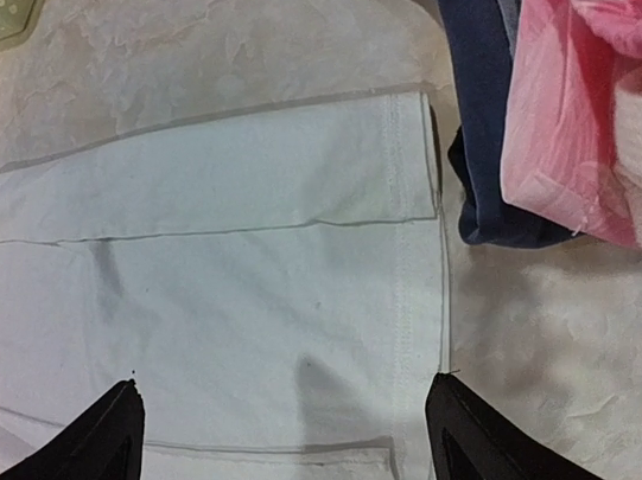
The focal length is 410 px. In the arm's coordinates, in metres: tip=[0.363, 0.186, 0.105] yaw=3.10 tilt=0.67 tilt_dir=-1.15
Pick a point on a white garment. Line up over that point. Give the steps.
White garment: pixel (243, 263)
Going straight down, the gripper lands at: (352, 335)
Gap right in the picture: about -0.056 m
Gap up in the picture: about 0.036 m
Picture right, in the arm's axes = (cos(yaw), sin(yaw)) = (cos(3.10), sin(3.10)) = (-0.999, 0.042)
Picture up, in the arm's axes = (-sin(yaw), cos(yaw)) = (-0.042, -0.999)
Move = gap right * picture right + gap up * picture up = -0.056 * (-0.999, 0.042) + 0.036 * (-0.042, -0.999) = (0.054, -0.038) m
Goal = tip + move = (0.363, 0.186) + (0.054, -0.038) = (0.417, 0.148) m
Length of the move = sqrt(0.054^2 + (-0.038)^2) = 0.066 m
Lined up before the move (within 0.02 m)? 0.066 >= 0.02, so no
